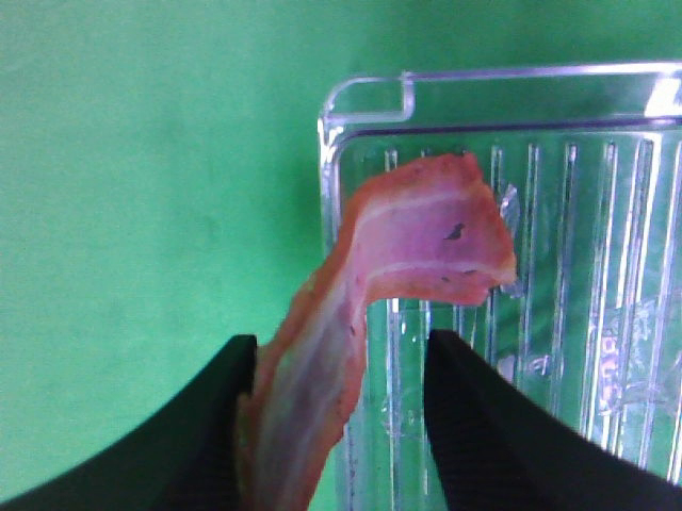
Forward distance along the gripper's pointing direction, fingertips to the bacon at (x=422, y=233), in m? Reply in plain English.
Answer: Only counting the approach direction, the bacon at (x=422, y=233) is forward of the fingertip plane by 0.056 metres.
